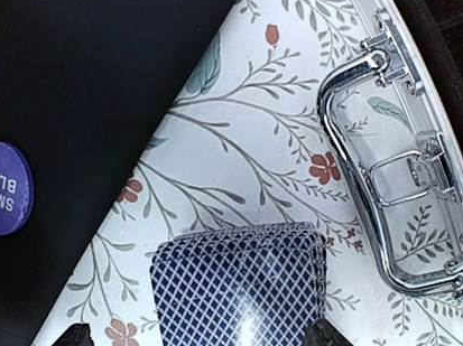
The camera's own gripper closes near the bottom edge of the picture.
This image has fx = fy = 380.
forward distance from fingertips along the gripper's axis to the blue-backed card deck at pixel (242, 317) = 3 centimeters
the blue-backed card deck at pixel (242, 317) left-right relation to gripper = right
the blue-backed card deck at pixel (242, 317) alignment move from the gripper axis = 2 centimeters right; 3 centimeters down
